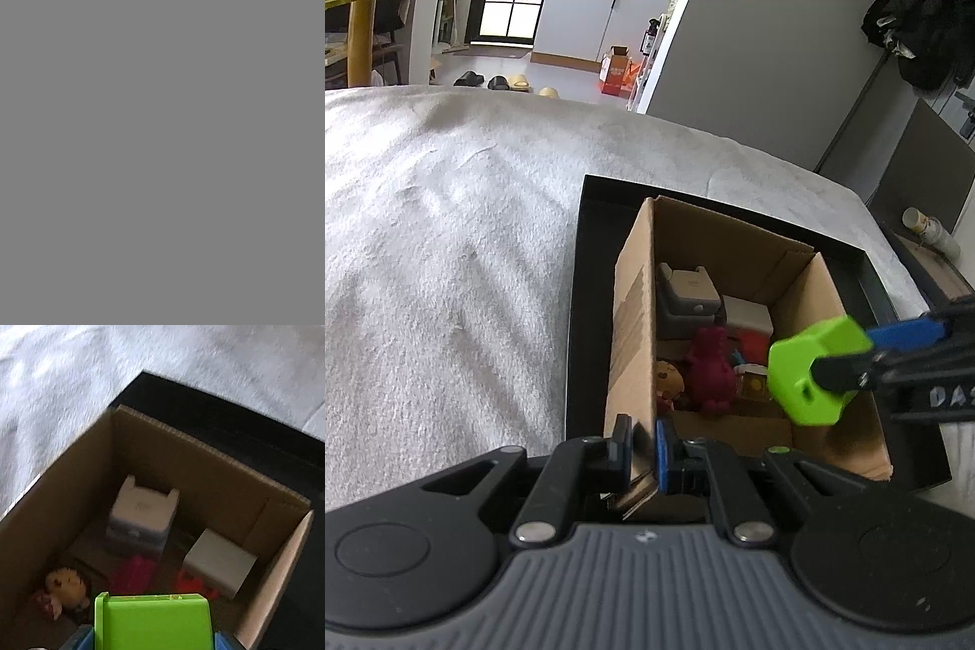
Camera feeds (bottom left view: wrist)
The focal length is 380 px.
the grey-white case at (142, 513) real width ... 4.4 centimeters
the open cardboard box at (0, 554) depth from viewpoint ... 22.0 centimeters
